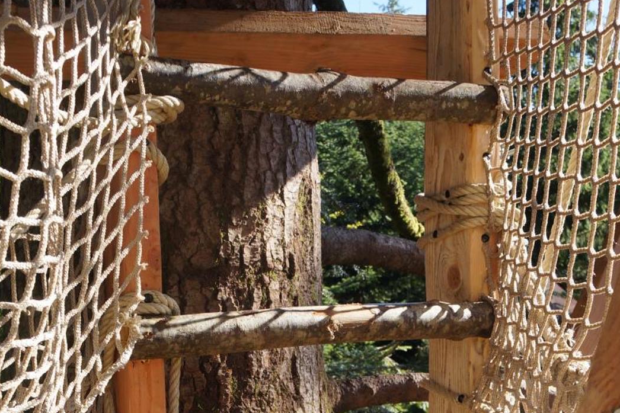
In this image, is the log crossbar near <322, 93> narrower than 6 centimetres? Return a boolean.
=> False
